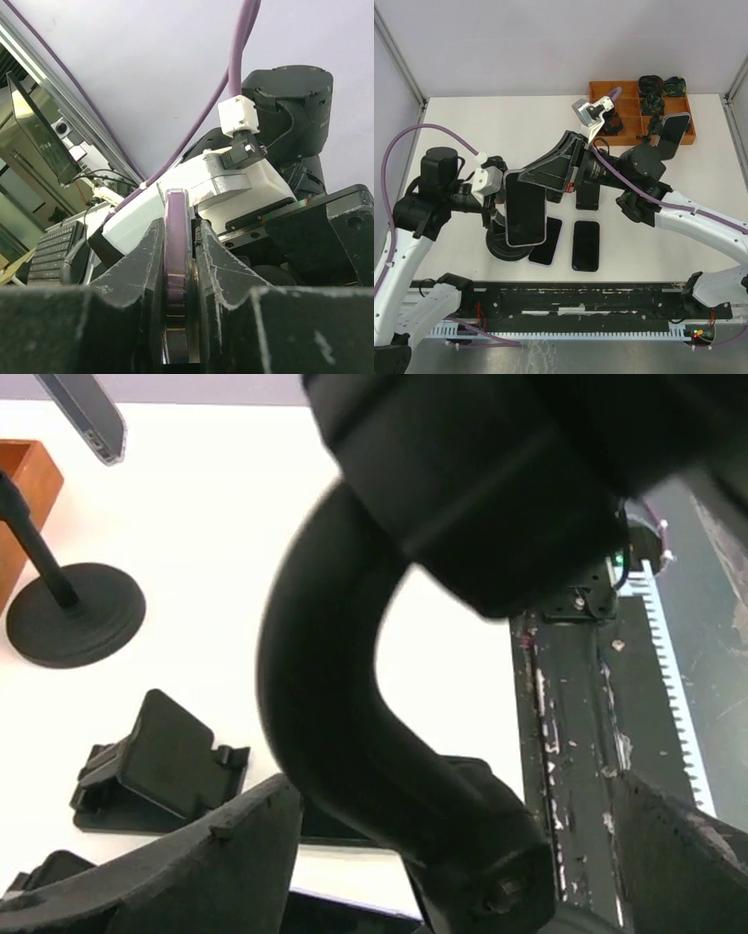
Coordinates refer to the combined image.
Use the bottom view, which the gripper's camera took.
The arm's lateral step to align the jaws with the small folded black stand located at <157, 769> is 19.3 centimeters left.
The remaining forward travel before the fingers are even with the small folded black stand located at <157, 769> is 13.3 centimeters.
